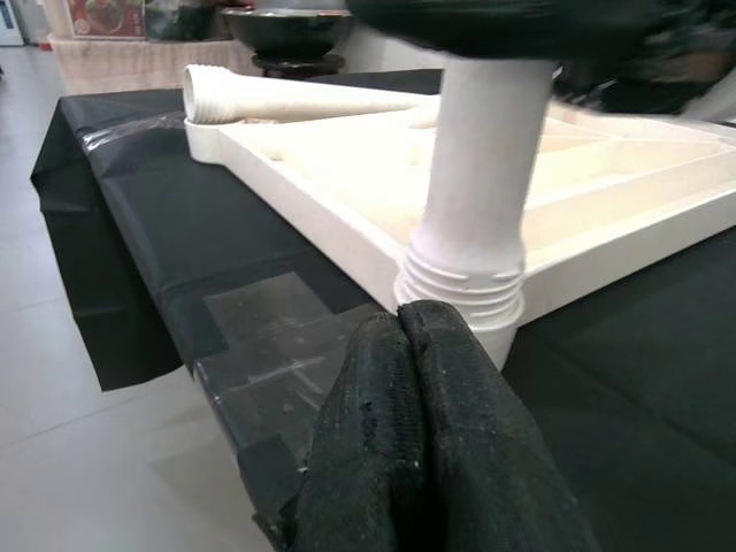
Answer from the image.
**How far does pixel (672, 260) sit from pixel (374, 418)? Report lengths in mm. Roughly is fine.**
303 mm

**Give me the range from the camera to pixel (442, 382). Report lengths in mm. Roughly is fine.**
69 mm

**Which of these is closer to the viewer: pixel (374, 418) or pixel (568, 447)?**
pixel (374, 418)

**Am I right that pixel (672, 260) is closer to the camera than pixel (427, 323), or not?**
no

**pixel (179, 311) further from lens than pixel (154, 75)**
no

